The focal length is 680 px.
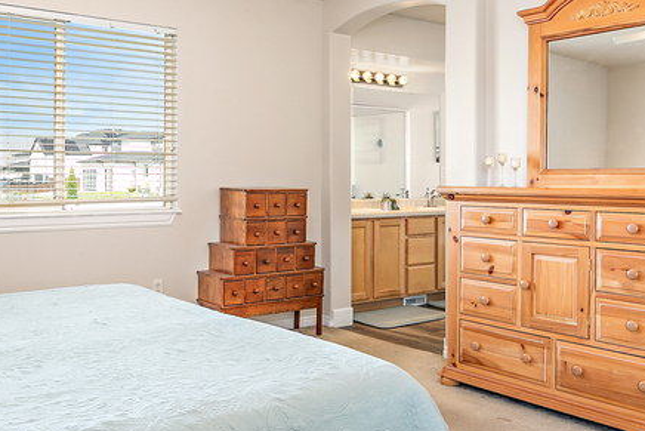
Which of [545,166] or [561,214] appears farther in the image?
[545,166]

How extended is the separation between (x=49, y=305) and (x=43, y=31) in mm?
2209

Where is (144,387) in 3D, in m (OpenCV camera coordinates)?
(-0.46, 0.43, 1.69)

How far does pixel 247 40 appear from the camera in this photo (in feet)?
16.7

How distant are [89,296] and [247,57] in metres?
2.73

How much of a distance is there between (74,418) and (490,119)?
3.63m

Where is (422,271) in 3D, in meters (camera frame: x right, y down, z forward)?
(0.91, 0.53, 6.59)

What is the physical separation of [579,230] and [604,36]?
1.18m

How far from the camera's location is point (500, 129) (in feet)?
14.6

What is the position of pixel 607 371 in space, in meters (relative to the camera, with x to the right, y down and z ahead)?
(1.31, 0.72, 3.36)

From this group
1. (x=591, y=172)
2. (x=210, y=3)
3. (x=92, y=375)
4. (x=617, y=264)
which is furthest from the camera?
(x=210, y=3)

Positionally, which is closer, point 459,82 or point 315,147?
point 459,82

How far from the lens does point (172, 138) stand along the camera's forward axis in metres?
4.72

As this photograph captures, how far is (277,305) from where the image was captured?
4.84m

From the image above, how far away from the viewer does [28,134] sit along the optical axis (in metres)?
4.12

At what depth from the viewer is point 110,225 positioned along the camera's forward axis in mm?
4445

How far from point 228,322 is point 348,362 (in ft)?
2.10

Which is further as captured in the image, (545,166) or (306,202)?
(306,202)

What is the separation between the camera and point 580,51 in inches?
159

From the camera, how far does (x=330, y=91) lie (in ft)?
18.0

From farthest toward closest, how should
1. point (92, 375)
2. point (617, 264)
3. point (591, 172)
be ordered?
point (591, 172), point (617, 264), point (92, 375)

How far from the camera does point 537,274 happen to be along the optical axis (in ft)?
11.9

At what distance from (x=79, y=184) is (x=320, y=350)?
2860 millimetres
